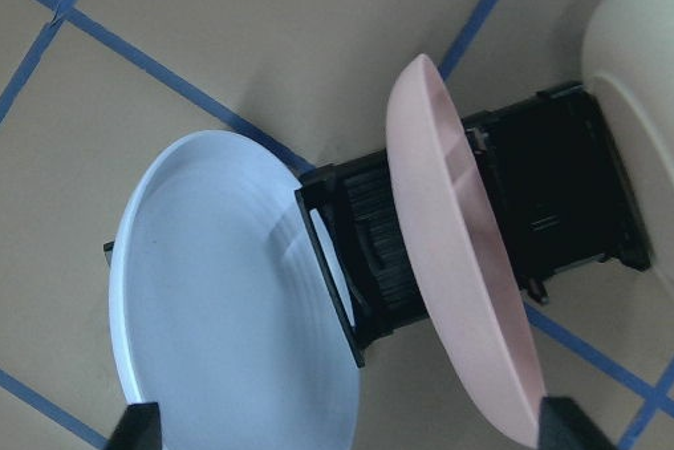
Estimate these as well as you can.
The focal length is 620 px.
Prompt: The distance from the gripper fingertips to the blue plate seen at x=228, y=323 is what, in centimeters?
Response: About 17.8 centimeters

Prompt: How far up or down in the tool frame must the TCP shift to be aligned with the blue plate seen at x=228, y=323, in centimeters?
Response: 3.2 centimeters down

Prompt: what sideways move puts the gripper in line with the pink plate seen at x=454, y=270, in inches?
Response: 1.9 inches to the right

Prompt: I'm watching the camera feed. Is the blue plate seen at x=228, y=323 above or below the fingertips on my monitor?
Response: Above

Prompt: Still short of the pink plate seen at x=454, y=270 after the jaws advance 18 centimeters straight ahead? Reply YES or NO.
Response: NO

